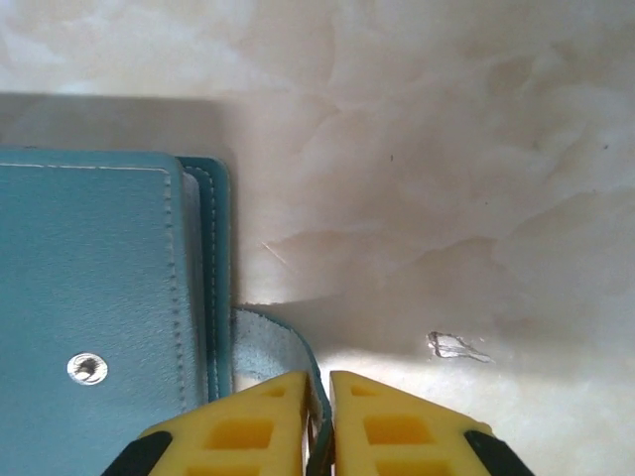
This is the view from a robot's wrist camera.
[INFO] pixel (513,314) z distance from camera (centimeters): 10
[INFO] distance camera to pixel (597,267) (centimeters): 9
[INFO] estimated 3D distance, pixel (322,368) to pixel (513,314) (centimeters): 5
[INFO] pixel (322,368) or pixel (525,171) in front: pixel (525,171)
